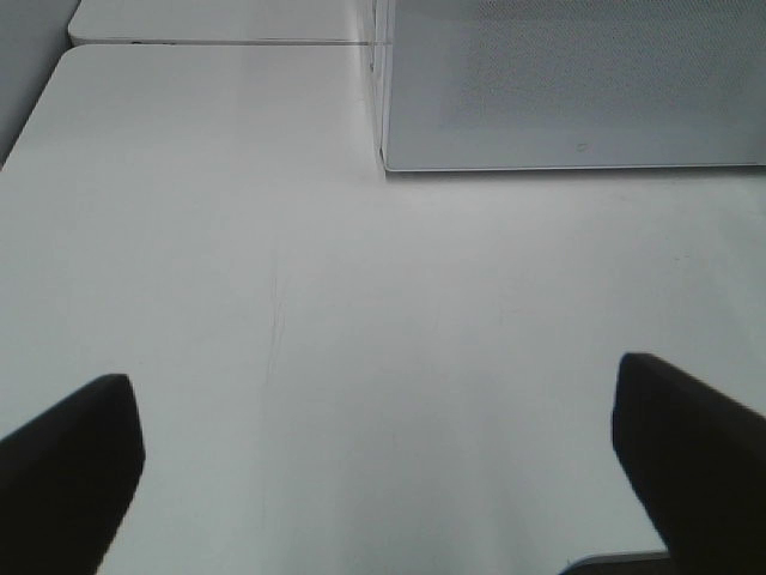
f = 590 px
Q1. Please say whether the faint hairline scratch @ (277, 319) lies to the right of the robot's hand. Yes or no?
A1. no

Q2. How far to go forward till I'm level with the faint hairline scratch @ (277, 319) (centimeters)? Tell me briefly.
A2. 28.8 centimetres along the approach axis.

